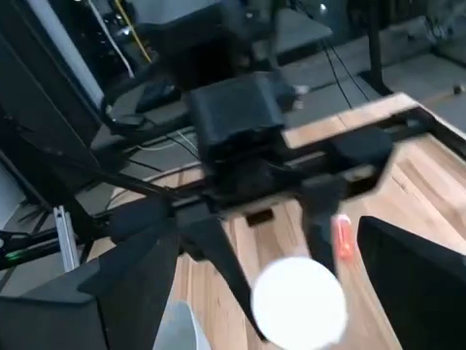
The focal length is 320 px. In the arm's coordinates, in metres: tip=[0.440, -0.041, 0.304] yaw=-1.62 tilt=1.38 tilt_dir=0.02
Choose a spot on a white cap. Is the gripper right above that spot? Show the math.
White cap: pixel (298, 296)
Where the gripper would land: (311, 335)
Offset right in the image ≈ -0.003 m
Offset up in the image ≈ 0.016 m
Image right, in the arm's axes = (cos(yaw), sin(yaw)) = (cos(-1.62), sin(-1.62)) = (-0.049, -0.999)
Image up, in the arm's axes = (-sin(yaw), cos(yaw)) = (0.999, -0.049)
Move = offset right × image right + offset up × image up = -0.003 × (-0.049, -0.999) + 0.016 × (0.999, -0.049) = (0.016, 0.002) m
Target = tip + move = (0.440, -0.041) + (0.016, 0.002) = (0.456, -0.039) m
Distance to move = √(0.016² + 0.002²) = 0.016 m
Lined up (within 0.02 m)? 0.016 < 0.02, so yes
